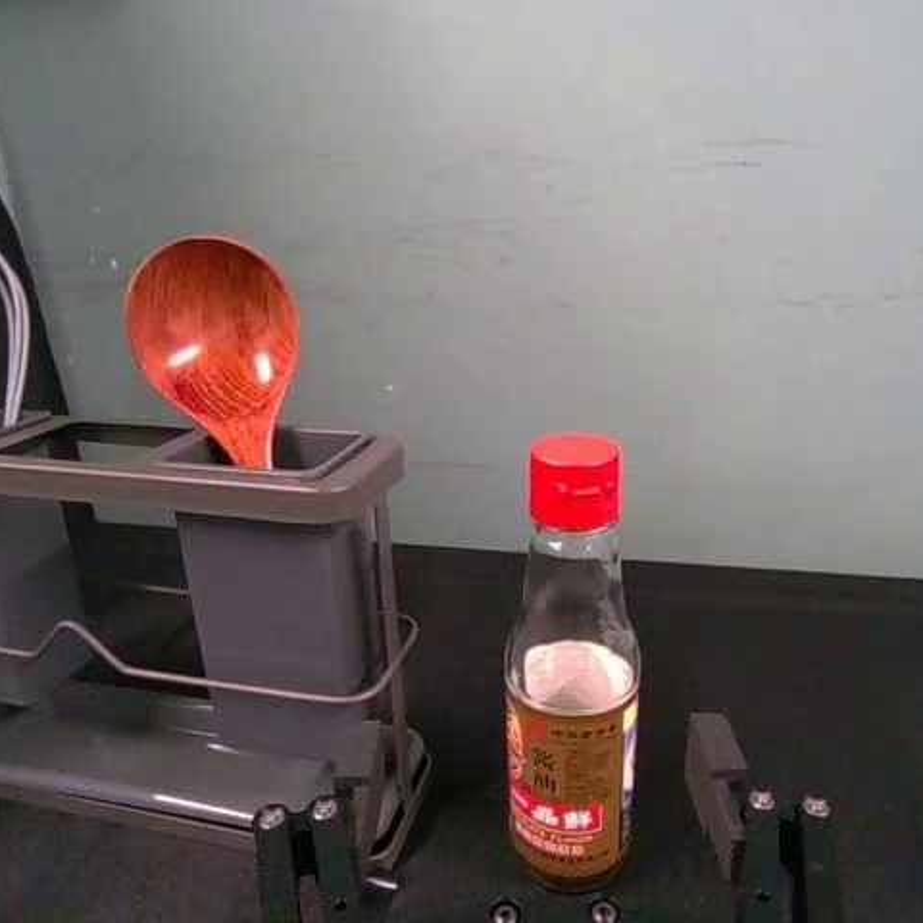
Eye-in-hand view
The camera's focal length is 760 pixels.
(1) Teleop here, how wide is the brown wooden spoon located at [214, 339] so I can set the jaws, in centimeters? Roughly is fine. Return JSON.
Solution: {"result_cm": 6}
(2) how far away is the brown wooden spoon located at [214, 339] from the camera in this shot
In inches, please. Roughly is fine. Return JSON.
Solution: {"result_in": 11}
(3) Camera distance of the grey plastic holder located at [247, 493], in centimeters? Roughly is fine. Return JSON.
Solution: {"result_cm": 24}
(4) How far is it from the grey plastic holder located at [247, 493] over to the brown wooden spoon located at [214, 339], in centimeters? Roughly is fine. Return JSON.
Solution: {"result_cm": 7}
